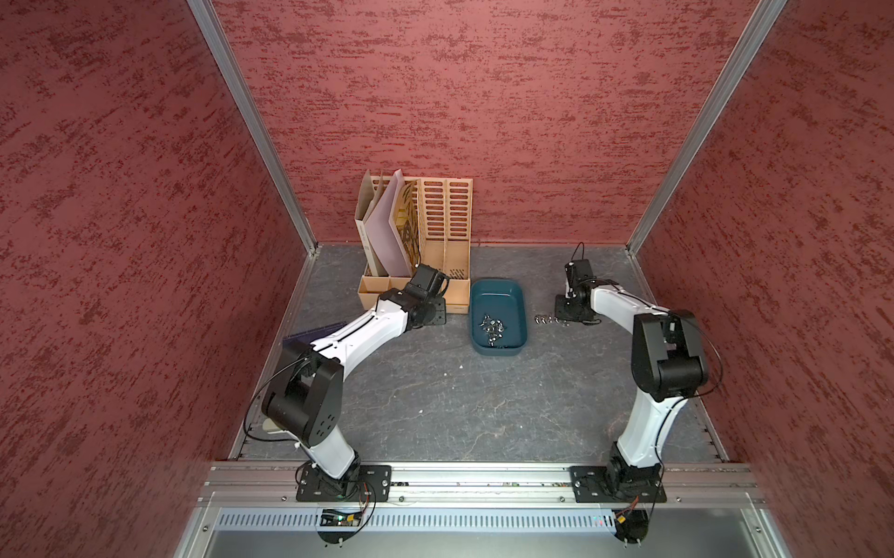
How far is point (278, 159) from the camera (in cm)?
99.6
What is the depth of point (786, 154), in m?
0.693
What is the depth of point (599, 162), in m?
1.010
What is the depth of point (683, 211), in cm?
100.4
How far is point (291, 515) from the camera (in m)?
0.719
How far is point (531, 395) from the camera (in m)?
0.890
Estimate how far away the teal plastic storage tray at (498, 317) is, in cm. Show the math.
Edges: (498, 279), (498, 355)
Real size: about 23.5 cm
Apparent size = 355 - 279 = 76 px
Focal length: about 340 px
Distance = focal length * real size / apparent size = 340 * 23.5 / 76 = 105.1 cm
